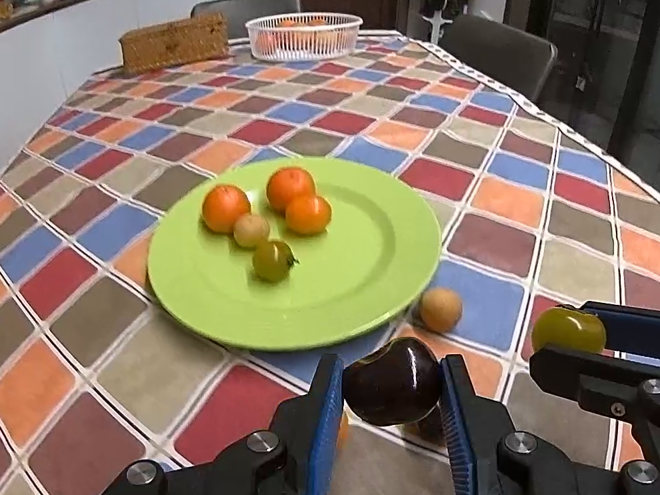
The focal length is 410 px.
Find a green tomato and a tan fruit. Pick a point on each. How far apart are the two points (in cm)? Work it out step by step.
Green tomato: at (271, 261), depth ≈ 25.4 cm
Tan fruit: at (440, 309), depth ≈ 23.9 cm
Gap across the image ≈ 10.9 cm
Depth gap = 25.4 − 23.9 = 1.5 cm
Distance = √(gap across the image² + depth gap²) = √(10.9² + 1.5²) = 11.0 cm
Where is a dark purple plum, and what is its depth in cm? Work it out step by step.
Location: (391, 391)
Edge pixels: (352, 412), (438, 361)
Size in pixels = √((438 − 352)² + (412 − 361)²) = 100 px
Real size ≈ 2.9 cm
Distance from the camera = focal length × real size ÷ size in pixels = 410 × 2.9 ÷ 100 = 11.9 cm
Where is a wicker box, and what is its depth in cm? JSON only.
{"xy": [175, 42], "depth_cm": 69.9}
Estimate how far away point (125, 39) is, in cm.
64.4
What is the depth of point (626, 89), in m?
1.223
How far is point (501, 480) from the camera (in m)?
0.071
